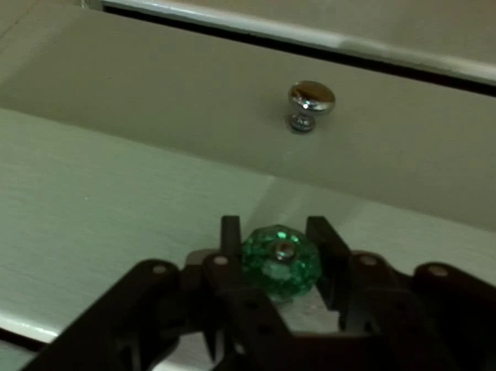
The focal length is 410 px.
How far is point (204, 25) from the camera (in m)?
0.355
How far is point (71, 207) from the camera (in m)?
0.227
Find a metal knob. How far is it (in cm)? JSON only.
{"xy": [311, 95], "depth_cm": 25.8}
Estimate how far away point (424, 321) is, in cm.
9.2
